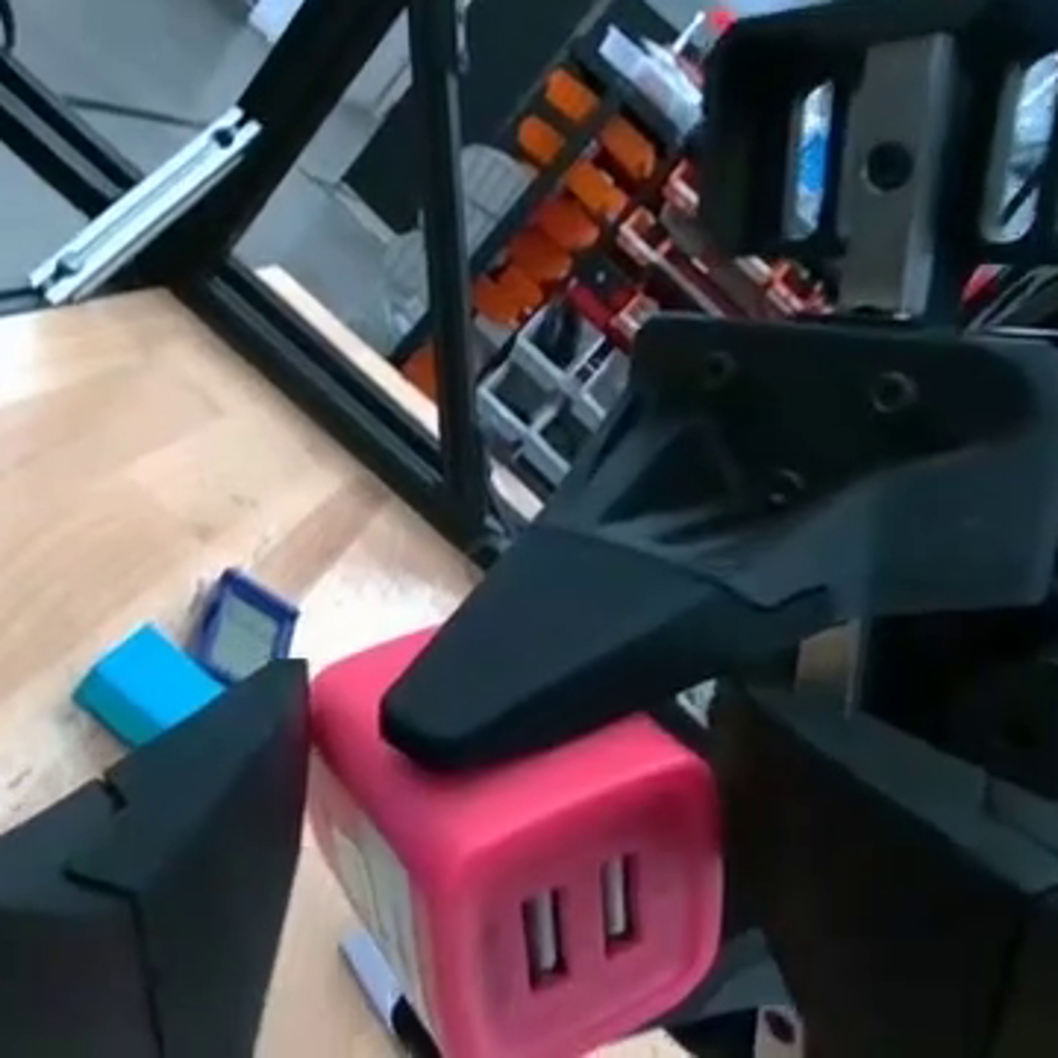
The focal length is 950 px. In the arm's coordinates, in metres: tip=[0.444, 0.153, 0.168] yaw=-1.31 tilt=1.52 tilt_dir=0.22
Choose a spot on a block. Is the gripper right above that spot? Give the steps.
Block: pixel (498, 824)
Spot straight below the gripper: (503, 693)
Error right in the image ≈ -0.003 m
Error up in the image ≈ -0.024 m
Image right, in the arm's axes = (cos(yaw), sin(yaw)) = (cos(-1.31), sin(-1.31)) = (0.258, -0.966)
Image up, in the arm's axes = (-sin(yaw), cos(yaw)) = (0.966, 0.258)
Move = error right * image right + error up * image up = -0.003 * (0.258, -0.966) + (-0.024) * (0.966, 0.258) = (-0.024, -0.003) m
New position = tip + move = (0.444, 0.153) + (-0.024, -0.003) = (0.420, 0.150) m
Length of the move = sqrt((-0.024)^2 + (-0.003)^2) = 0.024 m
Lined up (within 0.02 m)? 0.024 >= 0.02, so no
